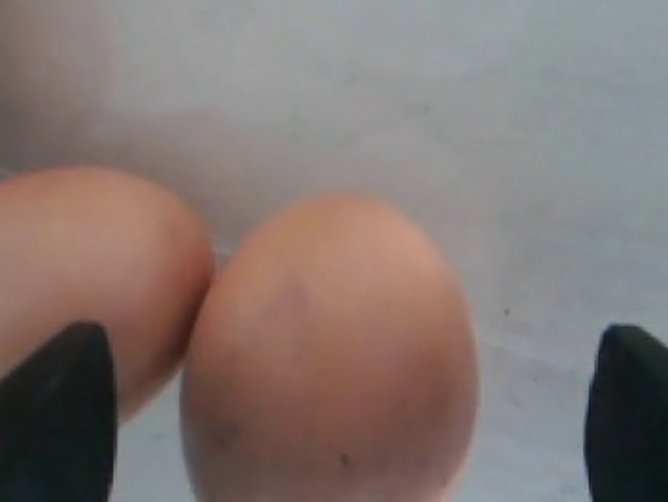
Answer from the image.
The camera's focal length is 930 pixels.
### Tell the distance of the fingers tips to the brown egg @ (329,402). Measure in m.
0.005 meters

